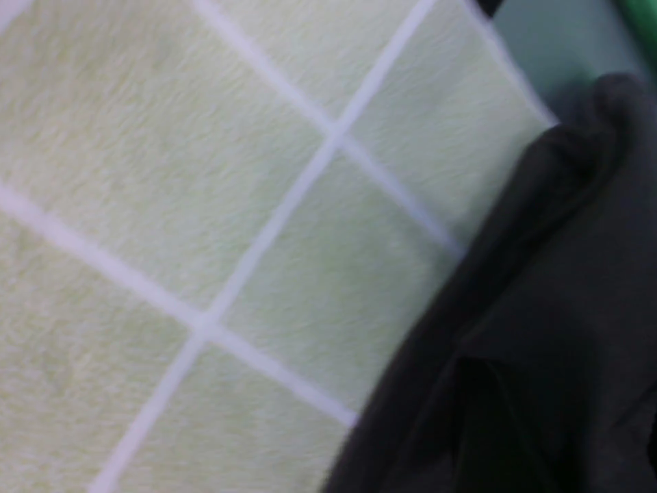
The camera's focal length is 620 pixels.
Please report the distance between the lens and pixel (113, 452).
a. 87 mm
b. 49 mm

a. 87 mm

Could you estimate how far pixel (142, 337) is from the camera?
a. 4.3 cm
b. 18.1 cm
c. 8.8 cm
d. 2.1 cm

c. 8.8 cm

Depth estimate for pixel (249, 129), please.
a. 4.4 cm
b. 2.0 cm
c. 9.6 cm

c. 9.6 cm

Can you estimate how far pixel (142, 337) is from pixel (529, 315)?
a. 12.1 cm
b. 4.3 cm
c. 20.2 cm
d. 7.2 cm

d. 7.2 cm

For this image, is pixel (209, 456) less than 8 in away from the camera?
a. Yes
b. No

a. Yes

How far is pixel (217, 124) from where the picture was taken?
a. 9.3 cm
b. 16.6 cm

a. 9.3 cm

